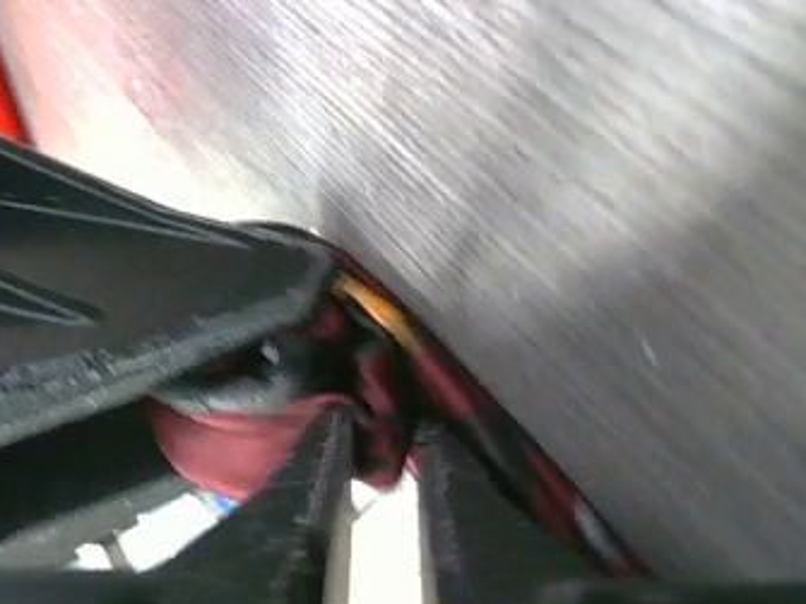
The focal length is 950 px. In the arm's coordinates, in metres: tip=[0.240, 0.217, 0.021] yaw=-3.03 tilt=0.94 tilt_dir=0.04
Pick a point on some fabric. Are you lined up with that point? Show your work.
Fabric: at (227, 424)
Where the gripper would land if lowered vertically: (445, 406)
Offset right in the image ≈ -0.017 m
Offset up in the image ≈ 0.001 m
Image right, in the arm's axes = (cos(yaw), sin(yaw)) = (cos(-3.03), sin(-3.03)) = (-0.994, -0.111)
Image up, in the arm's axes = (-sin(yaw), cos(yaw)) = (0.111, -0.994)
Move = offset right · image right + offset up · image up = -0.017 · (-0.994, -0.111) + 0.001 · (0.111, -0.994) = (0.017, 0.001) m
Target = tip + move = (0.240, 0.217) + (0.017, 0.001) = (0.257, 0.218) m
Length of the move = √(0.017² + 0.001²) = 0.017 m
Lined up (within 0.02 m)? 0.017 < 0.02, so yes
